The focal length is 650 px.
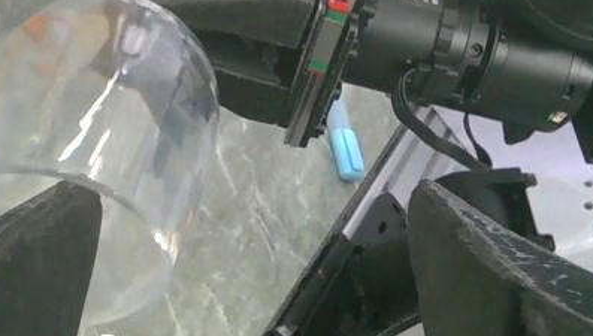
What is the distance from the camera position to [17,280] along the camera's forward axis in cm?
10.4

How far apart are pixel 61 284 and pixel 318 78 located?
141 mm

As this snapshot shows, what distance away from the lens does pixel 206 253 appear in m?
0.426

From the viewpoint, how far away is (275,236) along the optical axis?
478 mm

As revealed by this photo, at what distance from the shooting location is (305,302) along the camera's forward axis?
0.466 metres

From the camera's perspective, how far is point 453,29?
0.841 feet

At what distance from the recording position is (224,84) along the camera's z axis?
0.803 feet

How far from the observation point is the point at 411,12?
9.92 inches

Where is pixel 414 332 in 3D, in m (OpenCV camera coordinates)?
(0.092, 0.128, 0.521)

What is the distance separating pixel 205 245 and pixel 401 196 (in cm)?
24.7

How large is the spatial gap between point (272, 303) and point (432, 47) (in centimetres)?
24.8

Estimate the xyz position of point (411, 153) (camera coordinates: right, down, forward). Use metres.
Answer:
(0.116, -0.016, 0.661)

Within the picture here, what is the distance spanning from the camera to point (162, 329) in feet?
1.244

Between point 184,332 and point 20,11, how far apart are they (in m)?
0.225

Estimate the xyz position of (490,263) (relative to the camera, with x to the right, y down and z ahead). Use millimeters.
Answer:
(28, 14, 97)

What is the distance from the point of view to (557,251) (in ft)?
1.364

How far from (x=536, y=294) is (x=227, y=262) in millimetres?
362
